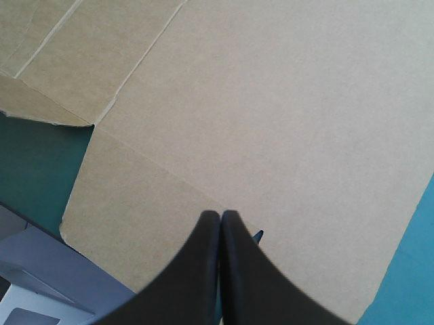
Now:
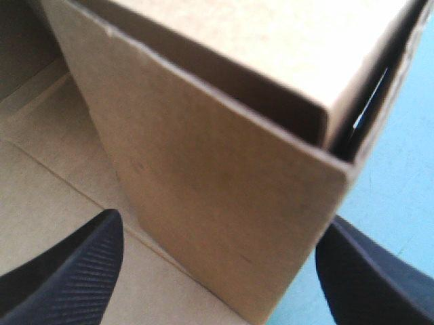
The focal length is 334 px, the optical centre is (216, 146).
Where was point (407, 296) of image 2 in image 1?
on the gripper
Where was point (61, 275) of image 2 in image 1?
on the gripper
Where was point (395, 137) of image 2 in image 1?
out of view
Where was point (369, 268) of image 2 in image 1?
on the gripper
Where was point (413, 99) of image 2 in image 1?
out of view
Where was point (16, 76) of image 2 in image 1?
out of view
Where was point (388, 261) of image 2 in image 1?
on the gripper
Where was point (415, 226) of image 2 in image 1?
out of view
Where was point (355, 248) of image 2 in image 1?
on the gripper
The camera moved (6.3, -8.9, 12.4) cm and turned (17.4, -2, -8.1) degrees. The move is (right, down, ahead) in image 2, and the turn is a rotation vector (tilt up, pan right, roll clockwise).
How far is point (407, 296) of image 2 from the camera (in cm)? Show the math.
Same point in image 1: it moves with the camera, so can't triangulate
Depth ~ 7.1 cm
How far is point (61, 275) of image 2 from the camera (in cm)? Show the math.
Same point in image 1: it moves with the camera, so can't triangulate
Depth ~ 7.8 cm
